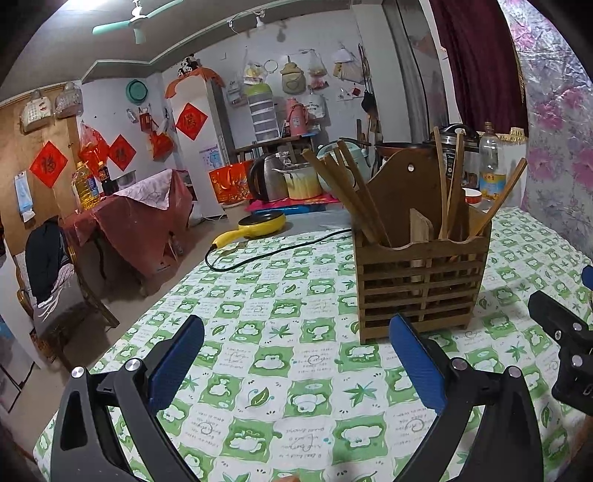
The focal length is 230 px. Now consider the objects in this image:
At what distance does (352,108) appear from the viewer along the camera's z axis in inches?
77.01

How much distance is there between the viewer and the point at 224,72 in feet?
6.220

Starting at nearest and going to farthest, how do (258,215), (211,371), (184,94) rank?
(211,371) < (258,215) < (184,94)

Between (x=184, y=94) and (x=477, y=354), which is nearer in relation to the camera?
(x=477, y=354)

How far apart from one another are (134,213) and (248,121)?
1642mm

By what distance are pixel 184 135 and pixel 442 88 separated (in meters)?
2.757

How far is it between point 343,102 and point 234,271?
2.243 m

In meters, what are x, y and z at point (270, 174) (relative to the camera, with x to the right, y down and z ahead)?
(-0.122, -0.351, 0.980)

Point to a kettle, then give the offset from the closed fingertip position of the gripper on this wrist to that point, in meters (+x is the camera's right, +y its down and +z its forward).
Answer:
(267, 182), offset (-0.139, -0.356, 0.874)

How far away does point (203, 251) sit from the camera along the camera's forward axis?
183.5 cm

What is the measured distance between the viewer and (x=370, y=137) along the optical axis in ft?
6.623

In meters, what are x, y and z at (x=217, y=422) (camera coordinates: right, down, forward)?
(-0.076, 0.161, 0.161)

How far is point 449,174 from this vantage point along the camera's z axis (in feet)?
2.332

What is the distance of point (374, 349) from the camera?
224 mm

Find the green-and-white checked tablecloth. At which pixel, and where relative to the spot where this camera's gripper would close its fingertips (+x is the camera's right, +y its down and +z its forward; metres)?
(289, 356), offset (-0.009, 0.081, 0.106)

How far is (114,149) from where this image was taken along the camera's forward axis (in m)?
1.686

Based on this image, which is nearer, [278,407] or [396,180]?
[278,407]

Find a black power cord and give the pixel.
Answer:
(278, 251)

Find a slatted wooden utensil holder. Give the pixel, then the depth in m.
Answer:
(421,282), 0.198 m

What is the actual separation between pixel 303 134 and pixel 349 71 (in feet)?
2.938

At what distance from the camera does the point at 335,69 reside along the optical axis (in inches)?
68.39

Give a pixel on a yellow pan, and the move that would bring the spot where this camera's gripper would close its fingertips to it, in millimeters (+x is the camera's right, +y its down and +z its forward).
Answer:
[259, 224], offset (-109, -114, 517)
